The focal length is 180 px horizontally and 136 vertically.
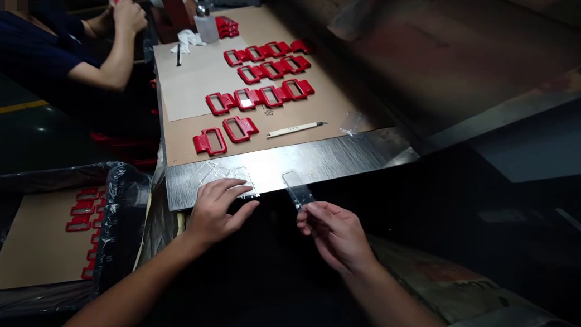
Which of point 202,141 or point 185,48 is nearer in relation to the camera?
point 202,141

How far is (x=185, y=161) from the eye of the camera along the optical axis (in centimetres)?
35.9

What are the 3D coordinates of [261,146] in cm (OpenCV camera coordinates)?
(-6.8, -5.3, 40.3)

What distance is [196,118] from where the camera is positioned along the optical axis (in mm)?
416

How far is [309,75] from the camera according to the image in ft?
1.772

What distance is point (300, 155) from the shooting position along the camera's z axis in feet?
1.337

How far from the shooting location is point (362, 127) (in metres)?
0.459

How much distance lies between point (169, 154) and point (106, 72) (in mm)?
383

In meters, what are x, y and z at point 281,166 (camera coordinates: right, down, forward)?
(-0.021, 0.010, 0.386)

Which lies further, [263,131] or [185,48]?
[185,48]

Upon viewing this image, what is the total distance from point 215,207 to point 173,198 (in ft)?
0.508

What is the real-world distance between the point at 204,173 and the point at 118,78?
47.8cm

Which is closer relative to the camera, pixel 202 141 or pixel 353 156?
pixel 202 141

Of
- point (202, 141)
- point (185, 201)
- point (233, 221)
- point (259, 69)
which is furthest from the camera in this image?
point (259, 69)

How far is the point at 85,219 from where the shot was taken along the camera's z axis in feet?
1.759

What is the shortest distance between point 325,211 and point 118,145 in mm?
1118

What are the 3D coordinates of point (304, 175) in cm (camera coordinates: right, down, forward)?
(2.6, 3.4, 38.3)

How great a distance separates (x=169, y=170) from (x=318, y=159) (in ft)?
1.091

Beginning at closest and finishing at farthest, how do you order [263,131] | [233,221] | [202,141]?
[233,221]
[202,141]
[263,131]

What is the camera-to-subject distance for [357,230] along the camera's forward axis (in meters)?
0.267

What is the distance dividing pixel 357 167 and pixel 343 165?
2.8 cm

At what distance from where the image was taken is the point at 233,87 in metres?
0.481

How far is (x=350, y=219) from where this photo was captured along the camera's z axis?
0.293 m
